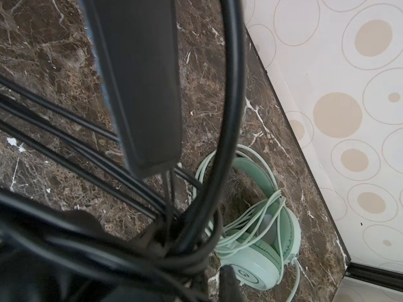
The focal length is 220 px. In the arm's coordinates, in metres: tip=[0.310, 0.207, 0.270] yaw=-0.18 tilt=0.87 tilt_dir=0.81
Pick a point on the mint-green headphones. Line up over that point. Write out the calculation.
Mint-green headphones: at (257, 257)
Going straight down, the gripper lands at: (110, 230)
Gap right in the picture ≈ 0.186 m
Gap up in the picture ≈ -0.040 m
Picture right, in the arm's axes = (cos(yaw), sin(yaw)) = (cos(-0.18), sin(-0.18)) = (0.984, -0.179)
Picture up, in the arm's axes = (-sin(yaw), cos(yaw)) = (0.179, 0.984)
Move = gap right * picture right + gap up * picture up = 0.186 * (0.984, -0.179) + (-0.040) * (0.179, 0.984) = (0.176, -0.073) m
Goal = tip + move = (0.310, 0.207) + (0.176, -0.073) = (0.486, 0.134) m
Distance to move = sqrt(0.176^2 + (-0.073)^2) = 0.191 m
Lined up before the move (within 0.02 m)? 0.191 >= 0.02, so no
